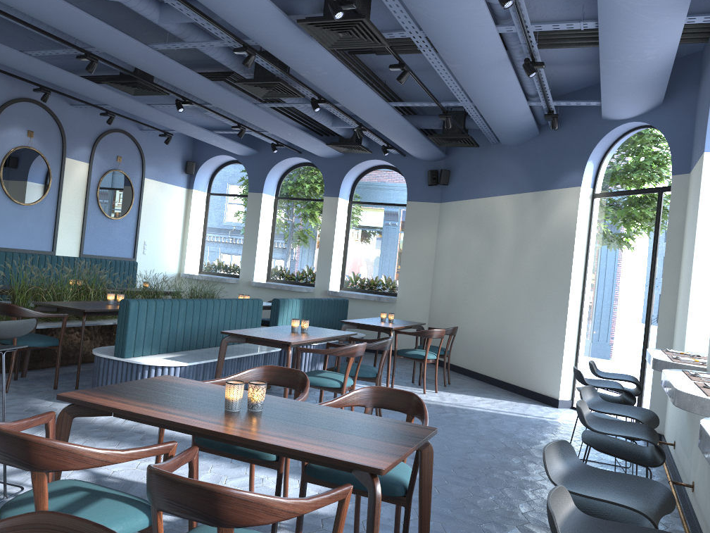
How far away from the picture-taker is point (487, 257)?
30.0ft

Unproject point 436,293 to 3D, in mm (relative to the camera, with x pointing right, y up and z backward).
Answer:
(1358, -445, -10386)

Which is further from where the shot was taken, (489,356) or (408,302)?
(408,302)

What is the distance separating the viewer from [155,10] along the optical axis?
5.88m

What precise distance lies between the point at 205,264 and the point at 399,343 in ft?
15.2

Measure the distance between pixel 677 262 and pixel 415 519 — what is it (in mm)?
4114

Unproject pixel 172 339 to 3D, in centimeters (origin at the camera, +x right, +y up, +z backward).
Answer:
(-171, -68, -582)

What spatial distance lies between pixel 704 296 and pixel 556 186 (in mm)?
3025

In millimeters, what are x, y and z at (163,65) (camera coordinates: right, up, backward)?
(-2096, 2203, -6834)

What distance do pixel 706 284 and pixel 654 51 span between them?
1952 millimetres

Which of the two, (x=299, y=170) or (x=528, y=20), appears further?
(x=299, y=170)

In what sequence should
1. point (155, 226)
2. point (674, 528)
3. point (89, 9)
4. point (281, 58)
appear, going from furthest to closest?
1. point (155, 226)
2. point (89, 9)
3. point (281, 58)
4. point (674, 528)

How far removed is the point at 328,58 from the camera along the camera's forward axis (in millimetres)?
6141

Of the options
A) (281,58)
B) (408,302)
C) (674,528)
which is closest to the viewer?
(674,528)

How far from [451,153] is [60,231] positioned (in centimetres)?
638

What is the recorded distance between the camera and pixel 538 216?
818 cm

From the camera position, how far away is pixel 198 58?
8023mm

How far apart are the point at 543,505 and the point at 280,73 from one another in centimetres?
533

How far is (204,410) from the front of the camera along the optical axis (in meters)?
2.57

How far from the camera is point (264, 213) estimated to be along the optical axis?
12.0 metres

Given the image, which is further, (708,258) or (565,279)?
(565,279)

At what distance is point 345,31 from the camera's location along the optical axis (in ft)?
17.3

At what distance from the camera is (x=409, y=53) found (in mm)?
6775
